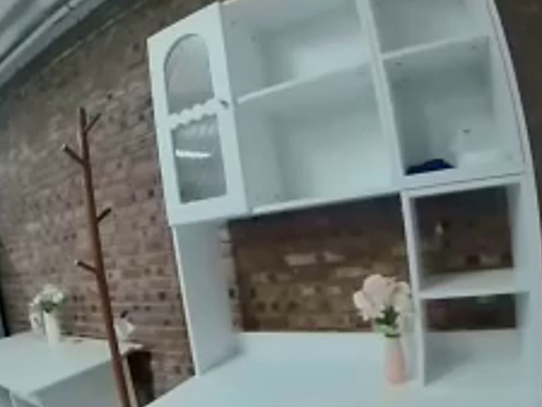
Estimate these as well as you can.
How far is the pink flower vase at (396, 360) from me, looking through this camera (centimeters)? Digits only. 90.5
